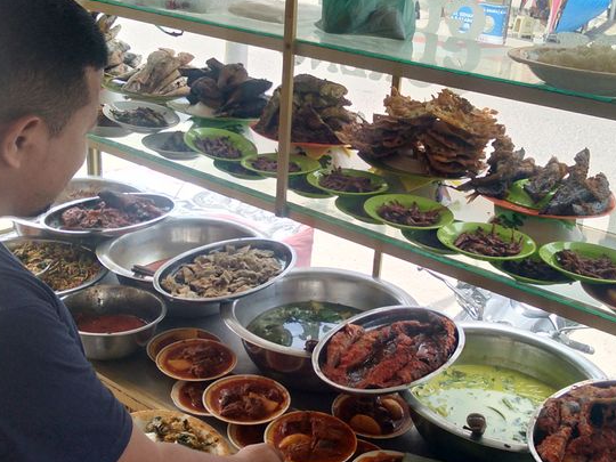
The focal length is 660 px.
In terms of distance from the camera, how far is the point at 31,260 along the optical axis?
2.87 metres

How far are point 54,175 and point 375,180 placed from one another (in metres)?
1.18

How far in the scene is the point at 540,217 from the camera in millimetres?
1975

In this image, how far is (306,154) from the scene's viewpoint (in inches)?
95.5

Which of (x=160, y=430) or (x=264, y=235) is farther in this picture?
(x=264, y=235)

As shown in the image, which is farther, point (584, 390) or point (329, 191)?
point (329, 191)

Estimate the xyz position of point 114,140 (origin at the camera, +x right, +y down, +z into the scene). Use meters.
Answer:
(-0.84, -0.39, 2.90)

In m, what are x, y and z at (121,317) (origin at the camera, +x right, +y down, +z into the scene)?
(-0.74, 0.34, 2.61)

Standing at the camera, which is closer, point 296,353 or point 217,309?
point 296,353

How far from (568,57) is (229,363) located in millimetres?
1449

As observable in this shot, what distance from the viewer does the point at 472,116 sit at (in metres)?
2.17

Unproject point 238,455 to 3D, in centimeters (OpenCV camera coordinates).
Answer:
(-18, 57, 168)

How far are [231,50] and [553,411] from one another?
10.8 ft

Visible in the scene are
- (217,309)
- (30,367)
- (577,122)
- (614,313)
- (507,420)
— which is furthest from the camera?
(577,122)

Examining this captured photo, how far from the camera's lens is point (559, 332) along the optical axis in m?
3.61

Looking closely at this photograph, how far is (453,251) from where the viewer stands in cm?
187

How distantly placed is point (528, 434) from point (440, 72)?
3.09 ft

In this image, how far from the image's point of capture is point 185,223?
3.11 metres

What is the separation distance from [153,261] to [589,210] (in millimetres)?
1875

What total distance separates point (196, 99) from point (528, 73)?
1494 millimetres

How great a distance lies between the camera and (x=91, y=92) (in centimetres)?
135

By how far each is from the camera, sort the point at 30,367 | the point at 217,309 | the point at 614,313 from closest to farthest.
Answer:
the point at 30,367 < the point at 614,313 < the point at 217,309

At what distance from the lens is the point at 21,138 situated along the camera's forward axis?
1.22 metres
